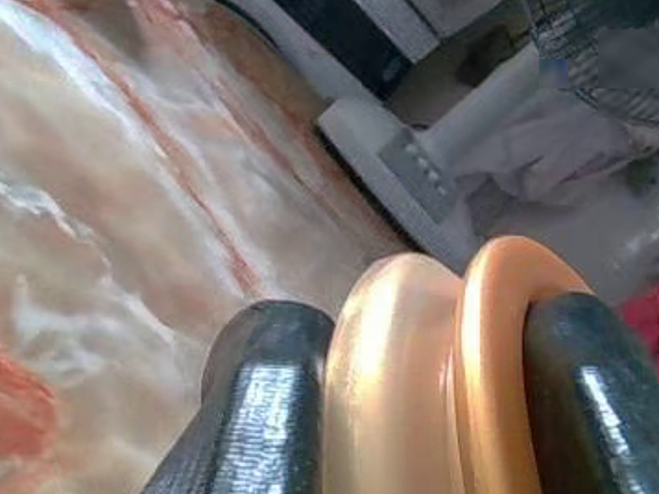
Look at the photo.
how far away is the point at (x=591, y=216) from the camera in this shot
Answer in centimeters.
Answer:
about 100.9 centimeters
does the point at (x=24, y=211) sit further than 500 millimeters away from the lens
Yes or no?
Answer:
no
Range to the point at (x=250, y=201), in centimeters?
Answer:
about 49.9 centimeters
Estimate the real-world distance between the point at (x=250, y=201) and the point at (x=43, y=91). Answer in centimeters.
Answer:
about 15.9 centimeters
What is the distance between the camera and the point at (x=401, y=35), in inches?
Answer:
about 43.7 inches
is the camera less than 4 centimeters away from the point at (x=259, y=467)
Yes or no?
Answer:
no
